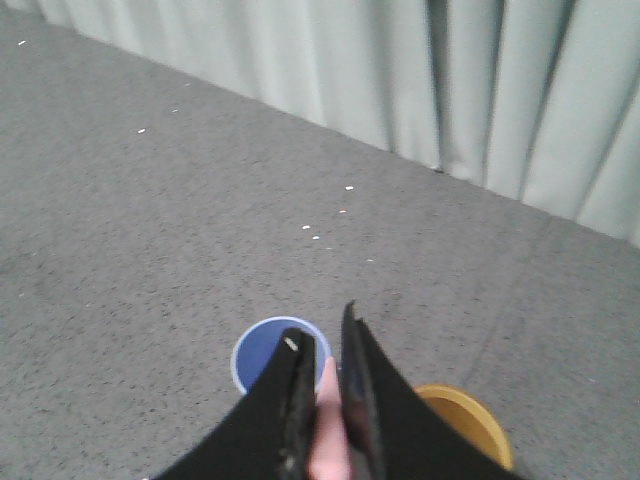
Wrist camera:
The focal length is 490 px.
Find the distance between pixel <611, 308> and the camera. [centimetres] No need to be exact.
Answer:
55 centimetres
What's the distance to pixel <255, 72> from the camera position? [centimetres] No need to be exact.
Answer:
79 centimetres
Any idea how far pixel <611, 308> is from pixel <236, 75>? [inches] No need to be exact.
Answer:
25 inches
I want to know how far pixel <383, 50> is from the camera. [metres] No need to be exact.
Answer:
0.63 metres
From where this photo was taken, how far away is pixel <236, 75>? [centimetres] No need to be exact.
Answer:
83 centimetres
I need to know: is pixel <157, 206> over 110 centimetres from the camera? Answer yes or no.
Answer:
No
